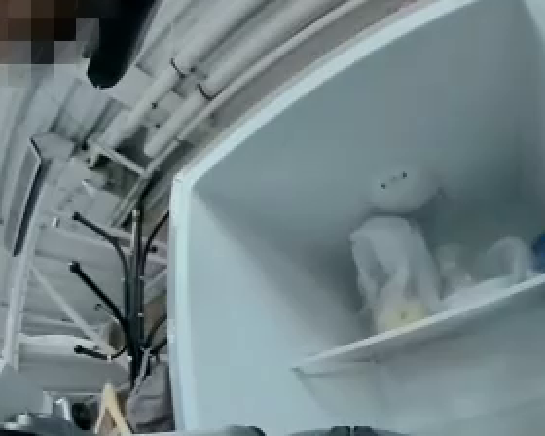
Operator: distance camera the plastic bag at (390,267)
Measure in centimeters.
Robot: 40.1 centimetres.
Operator: distance camera point (224,246)
Measure in centimeters.
Robot: 38.3 centimetres.
Operator: distance camera point (536,415)
Measure in centimeters.
Robot: 28.5 centimetres.
Operator: distance camera point (363,152)
Measure in centimeters.
Robot: 35.4 centimetres.
Operator: distance camera point (483,327)
Measure in centimeters.
Robot: 41.3 centimetres.
Operator: distance camera point (347,37)
Measure in centimeters.
Robot: 125.1 centimetres.
Operator: Say the depth of point (209,102). Measure in centimeters.
Robot: That's 141.1 centimetres.
